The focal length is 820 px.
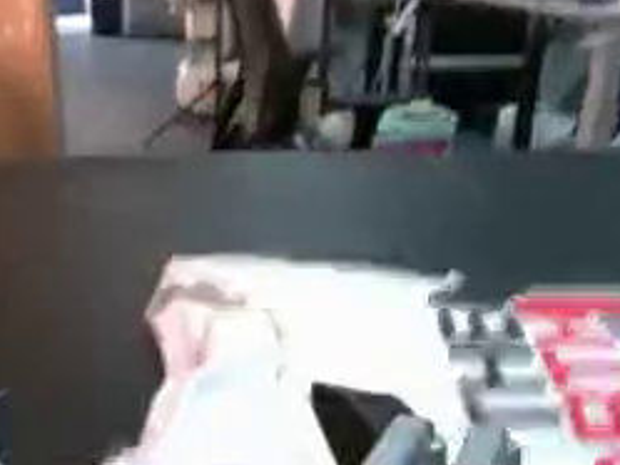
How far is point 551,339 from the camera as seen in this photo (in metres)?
0.404

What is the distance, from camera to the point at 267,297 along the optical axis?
425mm

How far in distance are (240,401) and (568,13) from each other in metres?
1.714

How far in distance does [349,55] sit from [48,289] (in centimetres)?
229.1

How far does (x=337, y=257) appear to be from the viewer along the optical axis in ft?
1.806

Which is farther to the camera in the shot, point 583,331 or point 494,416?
point 583,331

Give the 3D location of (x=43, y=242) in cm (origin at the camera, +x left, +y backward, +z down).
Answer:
(18.0, -53.7, 0.7)

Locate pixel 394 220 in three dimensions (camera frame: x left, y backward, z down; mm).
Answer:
(-57, -616, -9)

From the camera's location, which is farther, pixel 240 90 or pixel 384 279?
pixel 240 90

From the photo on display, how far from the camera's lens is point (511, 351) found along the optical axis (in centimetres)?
39.1

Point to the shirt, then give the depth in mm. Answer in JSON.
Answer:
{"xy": [581, 409], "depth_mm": 357}

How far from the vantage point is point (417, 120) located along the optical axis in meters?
1.888

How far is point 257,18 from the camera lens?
68.29 inches

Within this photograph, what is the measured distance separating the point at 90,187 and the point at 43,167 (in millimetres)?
70

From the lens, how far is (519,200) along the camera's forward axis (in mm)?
664

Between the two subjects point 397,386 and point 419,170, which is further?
point 419,170

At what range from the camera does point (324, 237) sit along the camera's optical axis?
1.898 feet

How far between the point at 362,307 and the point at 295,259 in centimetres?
12.7
